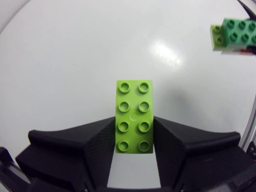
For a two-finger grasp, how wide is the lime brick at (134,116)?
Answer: 3.1 cm
